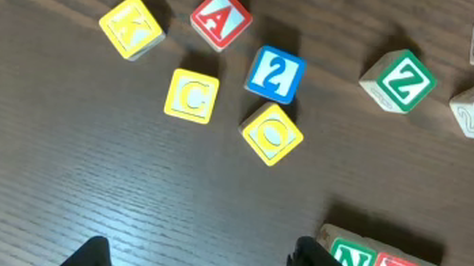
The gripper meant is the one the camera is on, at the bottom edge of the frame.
If you want to line up with the yellow-faced cube near <272, 135>, is it a left or a right move?
right

What is the forward (approach-axis) distance from the jaw tips to the yellow-faced cube near <272, 135>? Measure in centimetres.
17.3

Along the line the hand is pointing, how far ahead of the fingertips does the green-edged cube near <399, 80> lie? Measure in centimetres.
18.6

how much do we shift the wrist sideways to center the fingers on the green-edged cube near <399, 80>
Measure in centimetres.
right: 12.9

